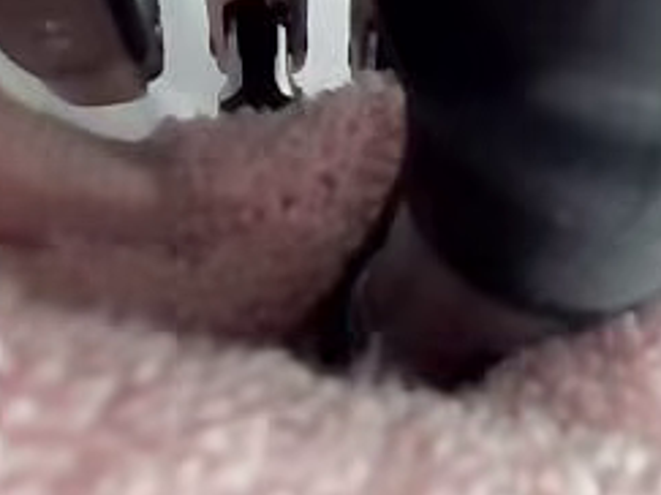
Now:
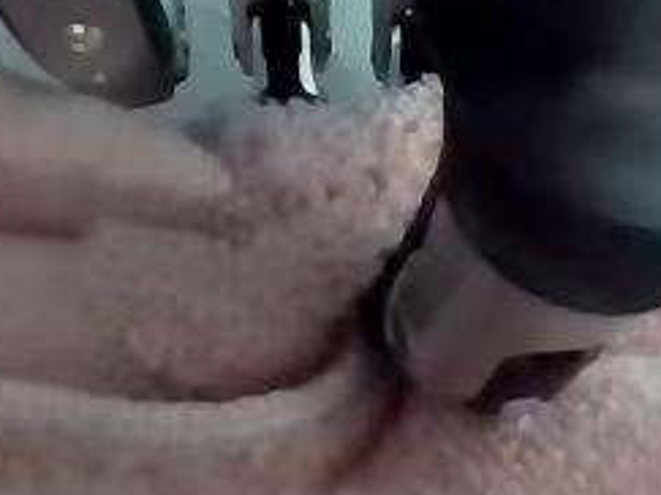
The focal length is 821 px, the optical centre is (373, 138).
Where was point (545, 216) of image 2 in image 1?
on the gripper
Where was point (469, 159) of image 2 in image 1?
on the gripper
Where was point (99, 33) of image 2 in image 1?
moved
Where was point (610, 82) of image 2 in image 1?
on the gripper
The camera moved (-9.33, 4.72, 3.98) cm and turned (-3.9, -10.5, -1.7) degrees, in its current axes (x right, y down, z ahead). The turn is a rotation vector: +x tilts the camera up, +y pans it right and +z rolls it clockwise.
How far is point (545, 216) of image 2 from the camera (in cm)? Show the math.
Match in image 1: it moves with the camera, so can't triangulate
Estimated depth: about 8.0 cm
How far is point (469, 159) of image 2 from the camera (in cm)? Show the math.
Match in image 1: it moves with the camera, so can't triangulate
Estimated depth: about 8.1 cm
